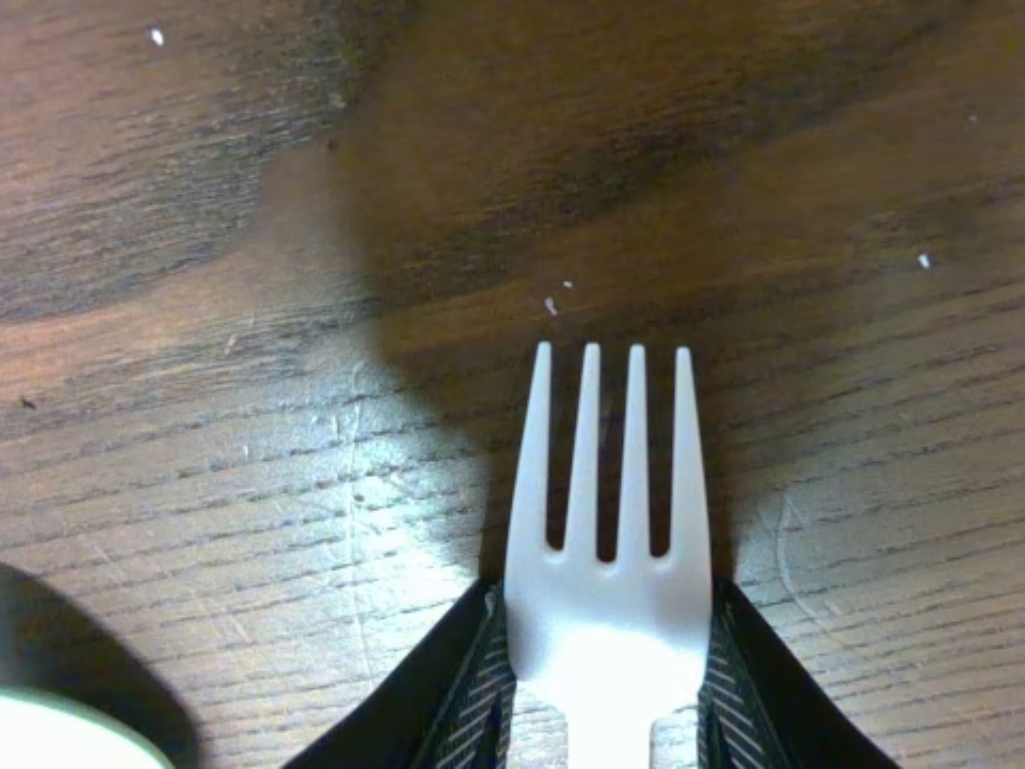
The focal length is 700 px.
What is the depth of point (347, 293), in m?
0.076
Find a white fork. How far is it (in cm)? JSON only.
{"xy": [607, 618], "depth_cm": 8.7}
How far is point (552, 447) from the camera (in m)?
0.083
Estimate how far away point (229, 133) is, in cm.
6.8
